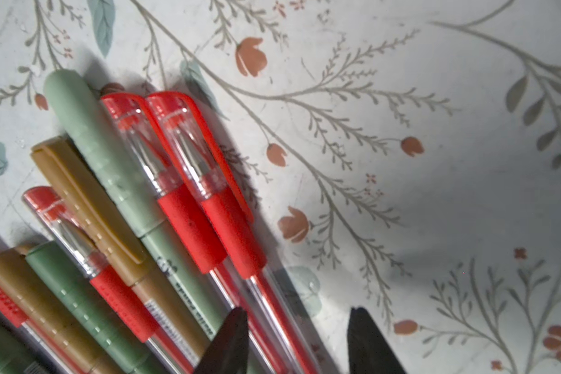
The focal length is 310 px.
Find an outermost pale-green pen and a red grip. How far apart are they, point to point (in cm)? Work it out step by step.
Outermost pale-green pen: pixel (85, 121), depth ~ 10.2 cm
Red grip: pixel (116, 292), depth ~ 11.2 cm
Difference across the image ~ 5.7 cm
Depth difference = 11.2 - 10.2 = 1.0 cm
Total distance = sqrt(difference across the image**2 + depth difference**2) = sqrt(5.7**2 + 1.0**2) = 5.8 cm
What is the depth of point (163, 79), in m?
0.106
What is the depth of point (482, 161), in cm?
9.5
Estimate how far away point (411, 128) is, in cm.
9.7
